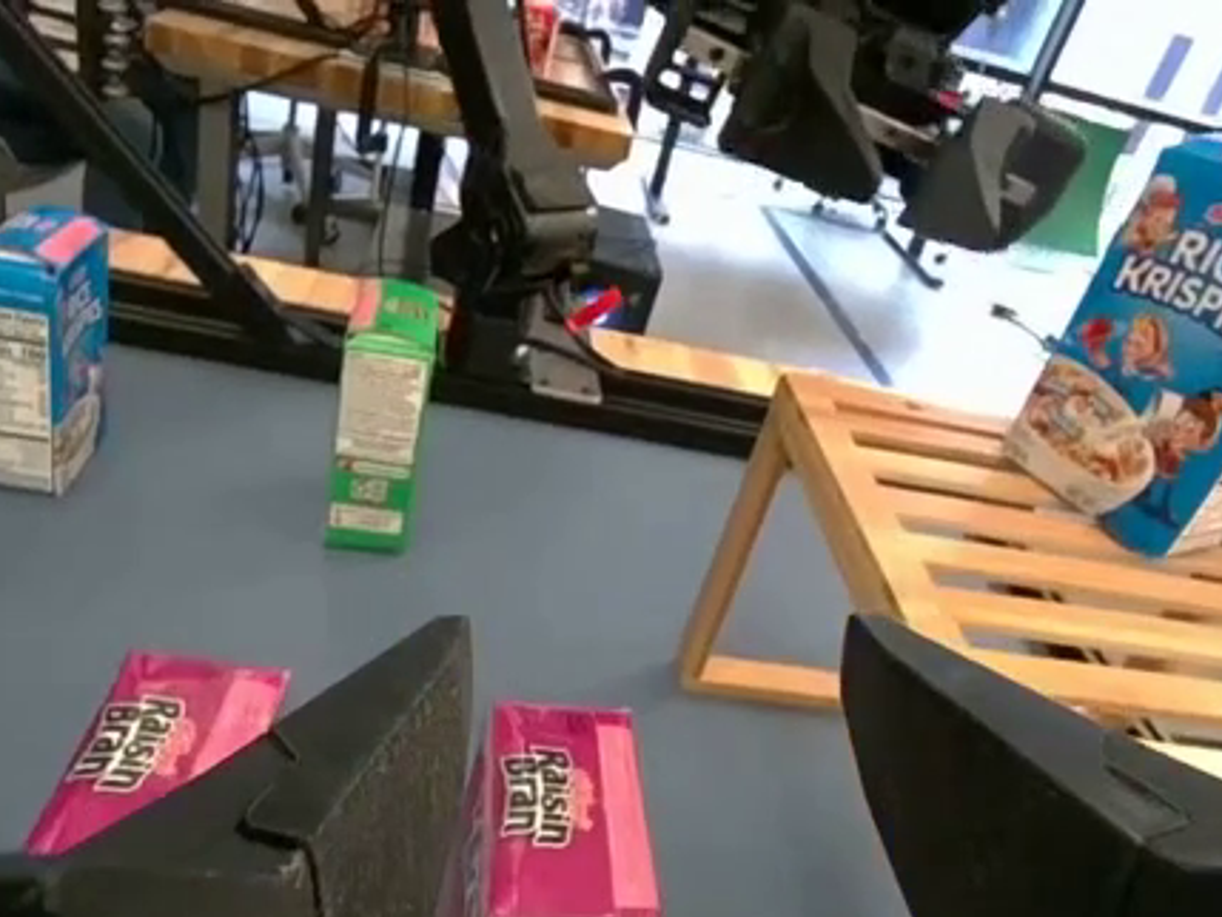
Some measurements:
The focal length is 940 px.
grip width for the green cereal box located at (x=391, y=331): 3.7 centimeters
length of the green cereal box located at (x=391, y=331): 13.5 centimeters
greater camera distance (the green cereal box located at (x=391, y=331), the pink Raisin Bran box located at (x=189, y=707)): The green cereal box
